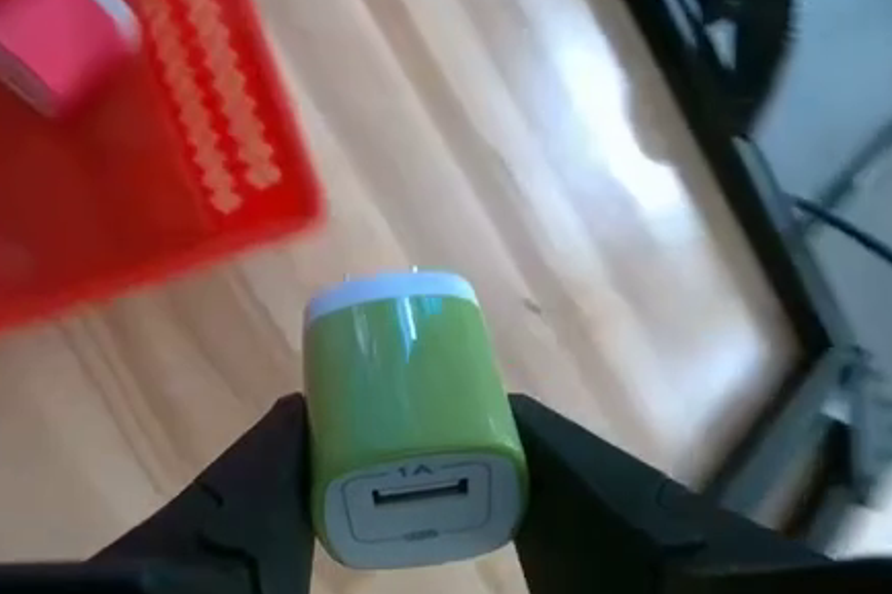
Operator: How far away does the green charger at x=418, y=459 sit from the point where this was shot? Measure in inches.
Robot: Around 3 in
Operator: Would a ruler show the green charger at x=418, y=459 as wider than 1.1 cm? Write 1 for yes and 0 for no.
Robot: 1
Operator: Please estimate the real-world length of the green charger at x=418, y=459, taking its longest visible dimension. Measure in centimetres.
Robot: Around 4 cm
